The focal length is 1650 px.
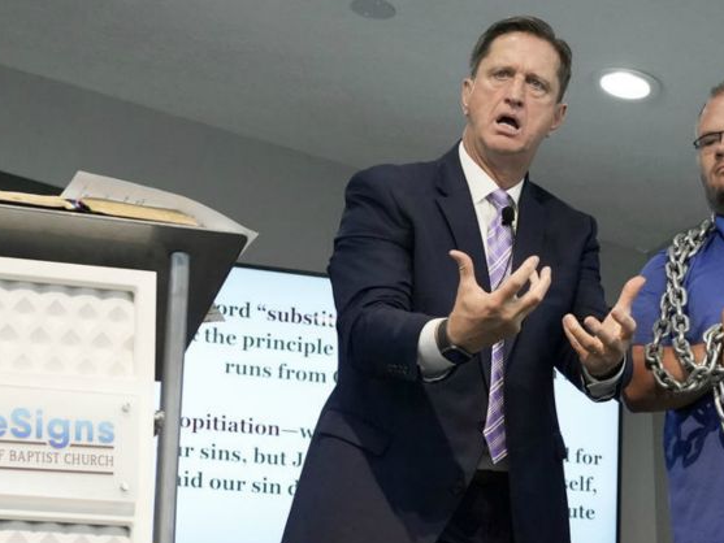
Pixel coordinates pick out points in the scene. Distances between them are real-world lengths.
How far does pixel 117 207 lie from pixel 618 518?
4.53m

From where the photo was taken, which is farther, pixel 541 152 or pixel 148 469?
pixel 541 152

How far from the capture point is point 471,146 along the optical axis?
276 centimetres

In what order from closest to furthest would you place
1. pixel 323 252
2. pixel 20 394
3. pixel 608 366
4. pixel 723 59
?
pixel 20 394 → pixel 608 366 → pixel 723 59 → pixel 323 252

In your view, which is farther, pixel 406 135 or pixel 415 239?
pixel 406 135

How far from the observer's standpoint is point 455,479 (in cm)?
242

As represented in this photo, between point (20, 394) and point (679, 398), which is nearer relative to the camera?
point (20, 394)

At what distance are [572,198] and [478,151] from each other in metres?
3.77

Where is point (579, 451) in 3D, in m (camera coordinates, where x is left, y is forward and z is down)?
(-0.83, 6.36, 0.69)

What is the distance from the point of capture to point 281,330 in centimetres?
612

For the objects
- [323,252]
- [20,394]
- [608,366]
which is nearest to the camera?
[20,394]

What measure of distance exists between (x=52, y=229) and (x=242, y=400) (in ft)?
13.0

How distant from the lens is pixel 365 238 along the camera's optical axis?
260 cm

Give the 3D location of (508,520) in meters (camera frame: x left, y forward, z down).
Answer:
(-0.22, 2.48, 0.37)

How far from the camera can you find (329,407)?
8.42ft

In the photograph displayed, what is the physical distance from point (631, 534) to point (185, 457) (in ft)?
6.04

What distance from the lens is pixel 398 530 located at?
2.39m

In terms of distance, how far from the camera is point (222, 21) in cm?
559

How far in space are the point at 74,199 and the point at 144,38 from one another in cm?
369

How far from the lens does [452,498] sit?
7.91 feet

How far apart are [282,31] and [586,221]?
2953 mm

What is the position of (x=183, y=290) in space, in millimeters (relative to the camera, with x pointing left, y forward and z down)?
(232, 2145, 25)

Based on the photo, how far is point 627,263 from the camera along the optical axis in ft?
22.4
